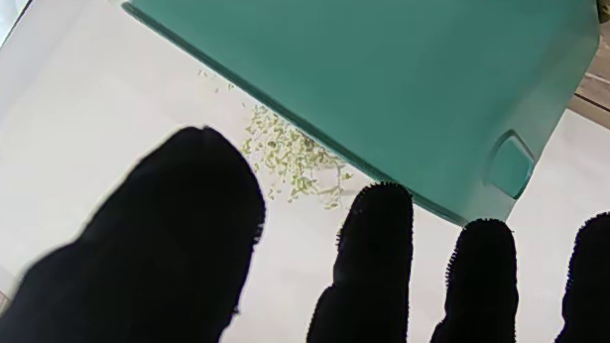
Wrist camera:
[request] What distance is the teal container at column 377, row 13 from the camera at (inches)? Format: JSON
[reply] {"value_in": 10.0}
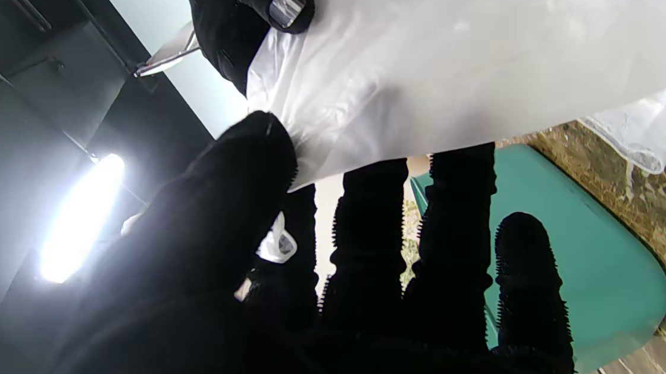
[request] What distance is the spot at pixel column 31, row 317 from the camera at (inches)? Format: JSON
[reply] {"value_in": 81.6}
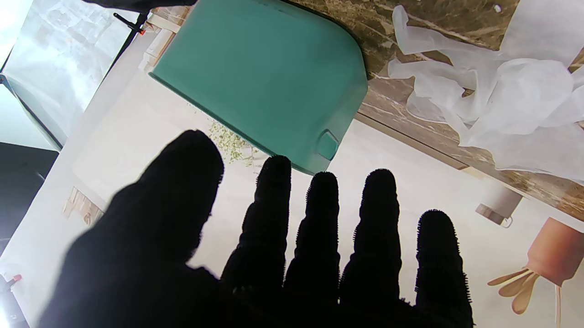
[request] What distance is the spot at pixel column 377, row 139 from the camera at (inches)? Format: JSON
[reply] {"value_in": 22.9}
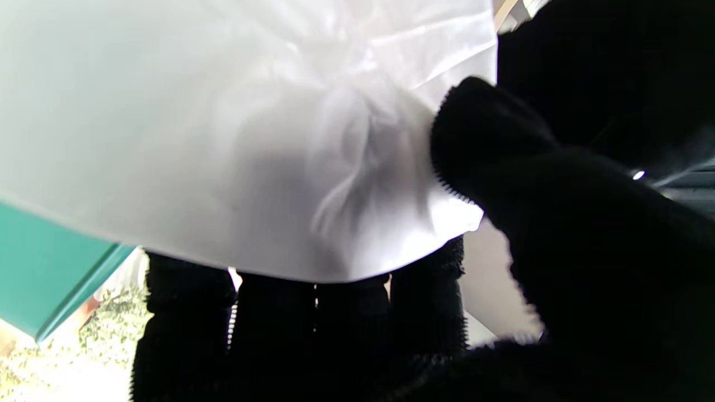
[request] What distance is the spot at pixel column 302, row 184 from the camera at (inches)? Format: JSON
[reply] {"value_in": 3.7}
